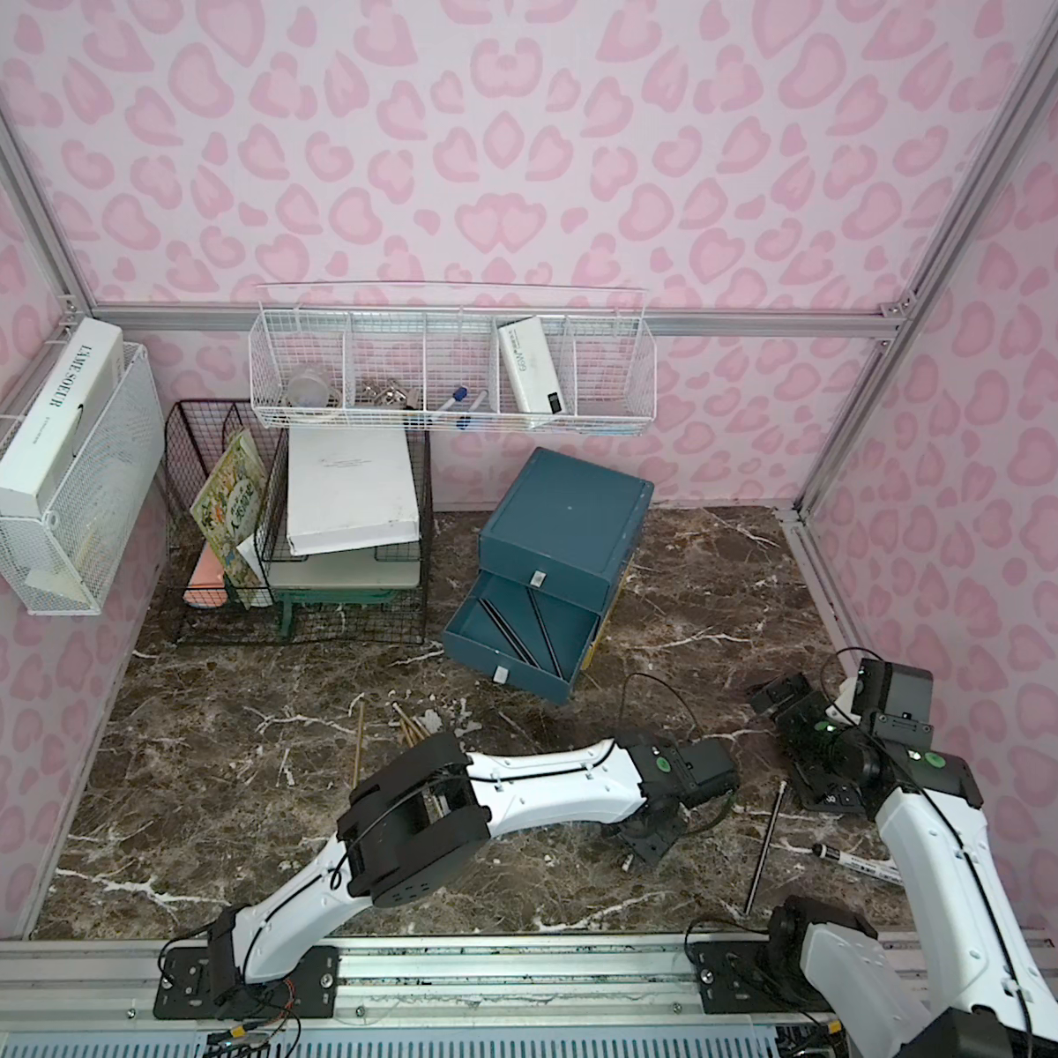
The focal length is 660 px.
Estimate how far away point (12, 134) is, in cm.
78.3
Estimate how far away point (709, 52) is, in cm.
74.9
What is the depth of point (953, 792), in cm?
54.0
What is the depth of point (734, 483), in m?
1.241
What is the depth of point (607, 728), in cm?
95.9
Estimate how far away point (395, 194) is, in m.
0.864
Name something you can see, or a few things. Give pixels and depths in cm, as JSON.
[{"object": "teal middle drawer", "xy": [540, 640], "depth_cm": 94.7}, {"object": "black pencils in drawer", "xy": [511, 637], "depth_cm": 95.2}, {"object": "white wire side basket", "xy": [68, 561], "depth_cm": 74.2}, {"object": "colorful picture book", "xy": [231, 509], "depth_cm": 101.3}, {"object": "black wire file rack", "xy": [275, 533], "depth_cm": 94.0}, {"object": "green stool frame", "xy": [286, 598], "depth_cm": 97.7}]
